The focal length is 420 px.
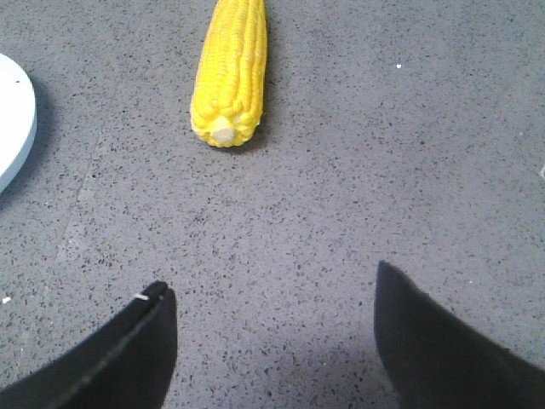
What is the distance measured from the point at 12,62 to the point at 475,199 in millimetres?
352

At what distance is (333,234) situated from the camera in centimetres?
26.6

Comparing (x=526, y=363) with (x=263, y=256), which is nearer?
(x=526, y=363)

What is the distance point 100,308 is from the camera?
0.24 m

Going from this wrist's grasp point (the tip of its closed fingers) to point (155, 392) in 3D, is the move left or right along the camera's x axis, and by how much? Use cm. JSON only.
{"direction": "left", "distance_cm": 3.0}

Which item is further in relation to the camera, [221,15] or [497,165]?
[221,15]

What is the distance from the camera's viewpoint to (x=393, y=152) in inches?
11.80

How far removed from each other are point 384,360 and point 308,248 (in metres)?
0.15

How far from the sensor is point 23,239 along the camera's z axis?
266 millimetres

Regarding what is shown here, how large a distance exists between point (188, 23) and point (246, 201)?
0.20 meters

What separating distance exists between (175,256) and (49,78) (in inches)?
7.73

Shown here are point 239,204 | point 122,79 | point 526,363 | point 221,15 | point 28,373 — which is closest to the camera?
point 526,363

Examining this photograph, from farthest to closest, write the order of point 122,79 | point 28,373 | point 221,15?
1. point 122,79
2. point 221,15
3. point 28,373

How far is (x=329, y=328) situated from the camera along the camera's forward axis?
9.24 inches

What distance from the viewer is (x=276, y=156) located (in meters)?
0.30

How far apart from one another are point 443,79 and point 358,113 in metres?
0.08

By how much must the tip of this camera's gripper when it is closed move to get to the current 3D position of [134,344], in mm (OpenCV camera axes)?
(-31, -1, -30)

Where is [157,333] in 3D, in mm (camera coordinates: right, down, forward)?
(-26, 33, 99)

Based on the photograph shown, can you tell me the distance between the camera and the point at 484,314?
23.8 cm

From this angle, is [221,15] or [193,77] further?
[193,77]

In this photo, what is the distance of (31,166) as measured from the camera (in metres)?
0.30

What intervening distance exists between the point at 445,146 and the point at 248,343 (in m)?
0.19

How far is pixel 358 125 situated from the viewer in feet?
1.03

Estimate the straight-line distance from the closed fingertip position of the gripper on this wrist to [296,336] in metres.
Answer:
0.13

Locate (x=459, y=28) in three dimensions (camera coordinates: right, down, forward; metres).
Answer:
(0.167, -0.146, 0.373)

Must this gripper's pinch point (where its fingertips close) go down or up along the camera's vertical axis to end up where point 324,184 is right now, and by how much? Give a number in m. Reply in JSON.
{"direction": "up", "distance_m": 0.039}

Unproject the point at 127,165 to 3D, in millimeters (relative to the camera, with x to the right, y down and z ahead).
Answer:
(-100, -20, 296)
